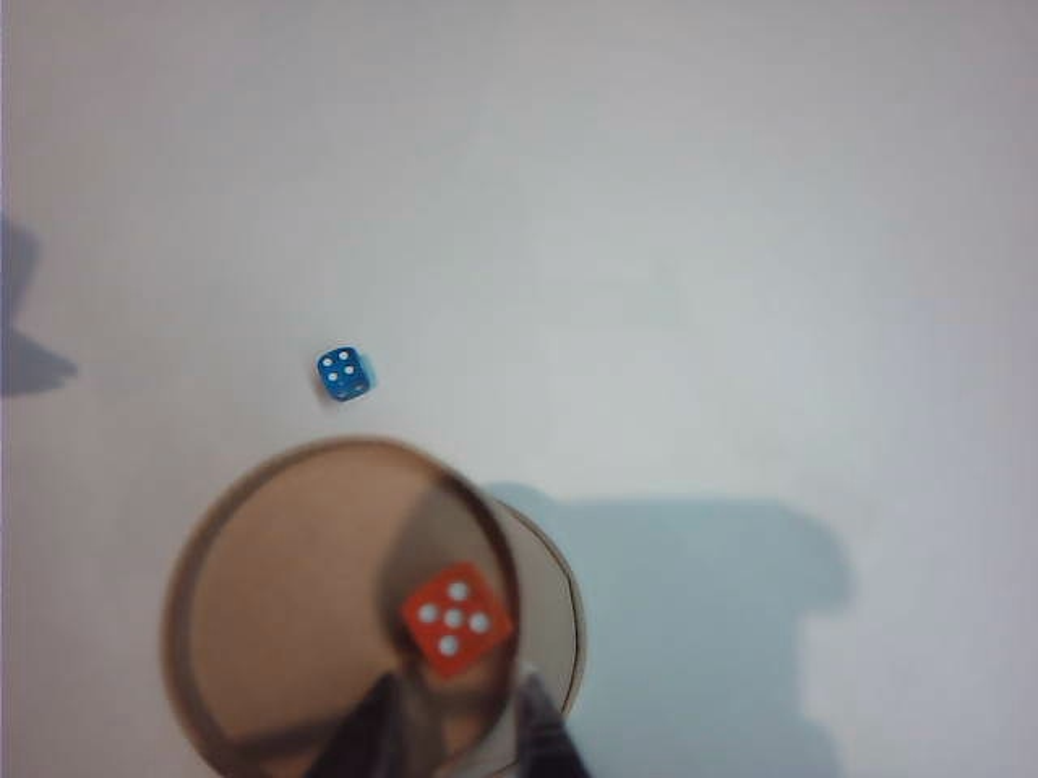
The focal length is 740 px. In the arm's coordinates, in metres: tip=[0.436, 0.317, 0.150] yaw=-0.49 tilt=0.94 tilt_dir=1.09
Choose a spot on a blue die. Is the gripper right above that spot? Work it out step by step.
Blue die: pixel (341, 368)
Spot straight below the gripper: (462, 674)
Gap right in the image ≈ -0.046 m
Gap up in the image ≈ 0.081 m
Image right, in the arm's axes = (cos(yaw), sin(yaw)) = (cos(-0.49), sin(-0.49)) = (0.882, -0.471)
Image up, in the arm's axes = (-sin(yaw), cos(yaw)) = (0.471, 0.882)
Move = gap right · image right + gap up · image up = -0.046 · (0.882, -0.471) + 0.081 · (0.471, 0.882) = (-0.002, 0.093) m
New position = tip + move = (0.436, 0.317) + (-0.002, 0.093) = (0.434, 0.410) m
Length of the move = √((-0.002)² + 0.093²) = 0.093 m
Lined up (within 0.02 m)? 0.093 ≥ 0.02, so no
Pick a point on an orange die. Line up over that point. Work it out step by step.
Orange die: pixel (456, 619)
Spot straight below the gripper: (462, 674)
Gap right in the image ≈ -0.001 m
Gap up in the image ≈ 0.006 m
Image right, in the arm's axes = (cos(yaw), sin(yaw)) = (cos(-0.49), sin(-0.49)) = (0.882, -0.471)
Image up, in the arm's axes = (-sin(yaw), cos(yaw)) = (0.471, 0.882)
Move = gap right · image right + gap up · image up = -0.001 · (0.882, -0.471) + 0.006 · (0.471, 0.882) = (0.002, 0.006) m
New position = tip + move = (0.436, 0.317) + (0.002, 0.006) = (0.438, 0.323) m
Length of the move = √(0.002² + 0.006²) = 0.006 m
Lined up before the move (within 0.02 m)? 0.006 < 0.02, so yes
